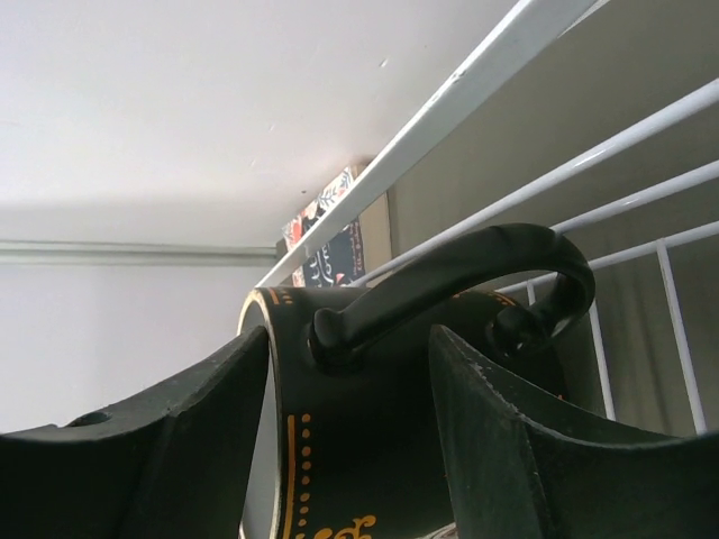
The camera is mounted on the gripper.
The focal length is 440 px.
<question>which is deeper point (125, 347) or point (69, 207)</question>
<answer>point (125, 347)</answer>
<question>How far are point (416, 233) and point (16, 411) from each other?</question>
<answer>25.5 inches</answer>
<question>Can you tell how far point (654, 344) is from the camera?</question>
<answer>6.0 inches</answer>
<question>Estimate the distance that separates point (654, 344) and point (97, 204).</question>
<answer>19.5 inches</answer>
